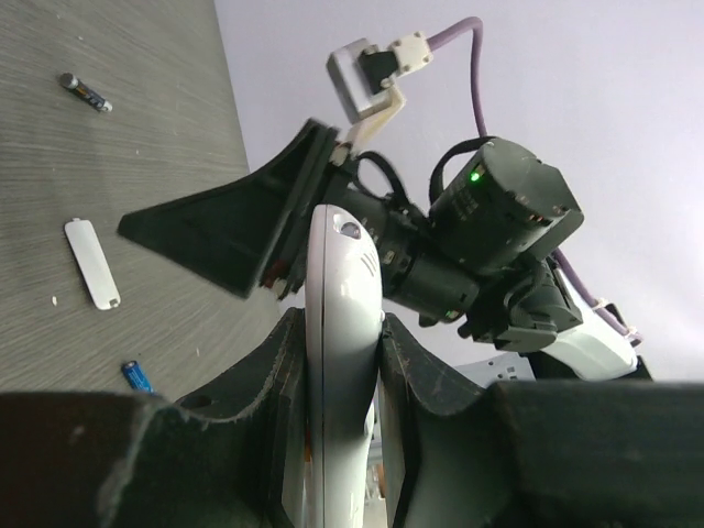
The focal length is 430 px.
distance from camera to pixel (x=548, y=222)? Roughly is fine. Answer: 21 cm.
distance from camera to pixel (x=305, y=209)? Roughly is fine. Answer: 22 cm.
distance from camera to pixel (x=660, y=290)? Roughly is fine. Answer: 81 cm.
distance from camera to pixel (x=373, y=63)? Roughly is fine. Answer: 24 cm.
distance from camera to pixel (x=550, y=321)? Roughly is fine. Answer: 29 cm.
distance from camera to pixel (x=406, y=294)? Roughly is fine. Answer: 26 cm.
